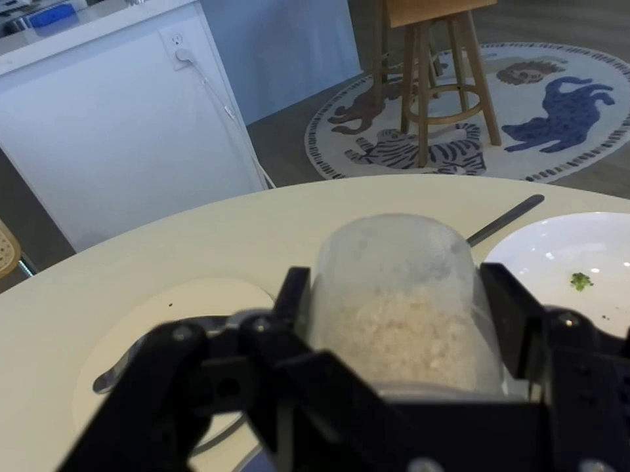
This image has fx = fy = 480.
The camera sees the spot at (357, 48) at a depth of 3.2 m.
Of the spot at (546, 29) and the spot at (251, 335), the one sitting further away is the spot at (546, 29).
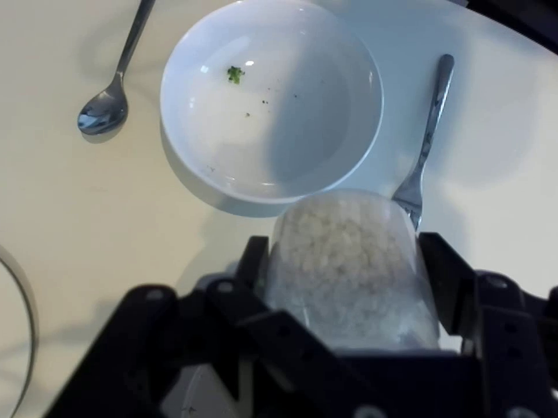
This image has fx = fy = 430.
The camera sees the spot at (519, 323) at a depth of 0.1 m.
